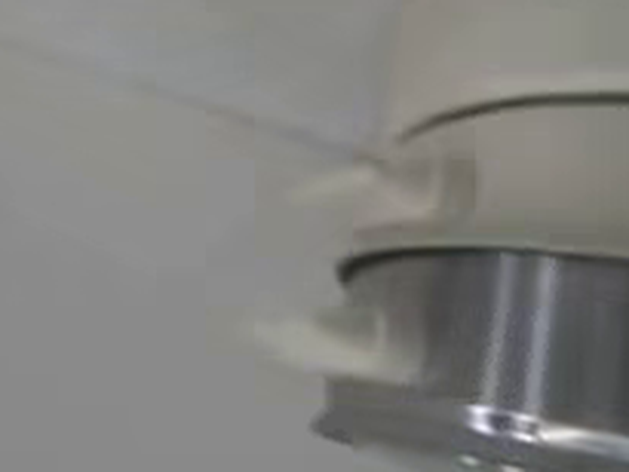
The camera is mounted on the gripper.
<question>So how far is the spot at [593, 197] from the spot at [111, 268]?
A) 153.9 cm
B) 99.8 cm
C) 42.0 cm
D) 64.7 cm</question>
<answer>C</answer>
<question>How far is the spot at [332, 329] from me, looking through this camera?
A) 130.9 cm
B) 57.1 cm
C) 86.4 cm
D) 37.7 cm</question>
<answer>D</answer>
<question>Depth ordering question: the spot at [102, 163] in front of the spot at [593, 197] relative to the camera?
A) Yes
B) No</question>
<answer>B</answer>
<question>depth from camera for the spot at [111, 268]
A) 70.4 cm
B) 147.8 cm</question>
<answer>A</answer>
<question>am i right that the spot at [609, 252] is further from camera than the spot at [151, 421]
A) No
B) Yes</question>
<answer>A</answer>
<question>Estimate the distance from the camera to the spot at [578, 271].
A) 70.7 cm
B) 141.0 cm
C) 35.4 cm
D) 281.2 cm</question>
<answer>C</answer>
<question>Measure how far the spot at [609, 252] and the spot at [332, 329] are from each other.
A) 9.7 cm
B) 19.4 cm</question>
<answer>A</answer>
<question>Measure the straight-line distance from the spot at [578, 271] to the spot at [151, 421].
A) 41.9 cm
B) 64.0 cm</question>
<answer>A</answer>
